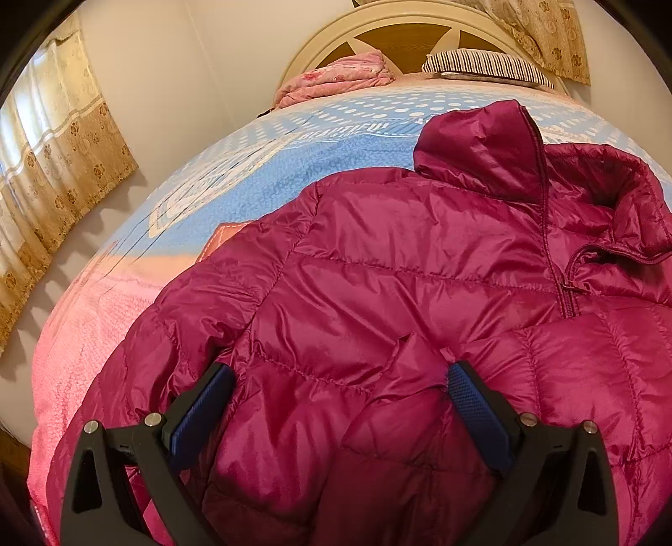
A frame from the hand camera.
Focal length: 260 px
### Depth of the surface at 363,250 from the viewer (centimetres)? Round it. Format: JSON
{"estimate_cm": 13}

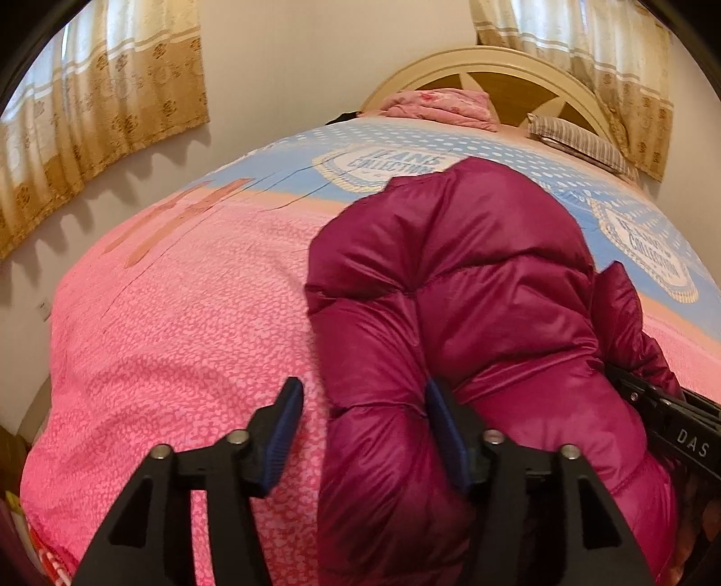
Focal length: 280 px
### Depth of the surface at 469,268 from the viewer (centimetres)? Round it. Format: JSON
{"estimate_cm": 12}

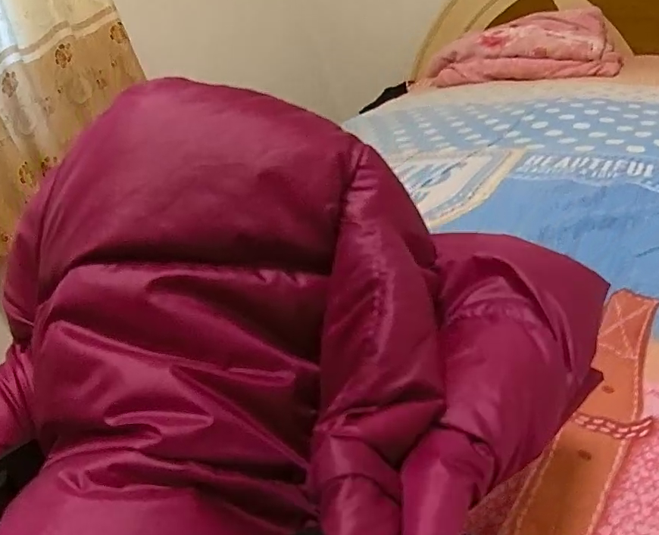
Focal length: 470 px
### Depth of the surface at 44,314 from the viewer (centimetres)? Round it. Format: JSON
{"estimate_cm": 12}

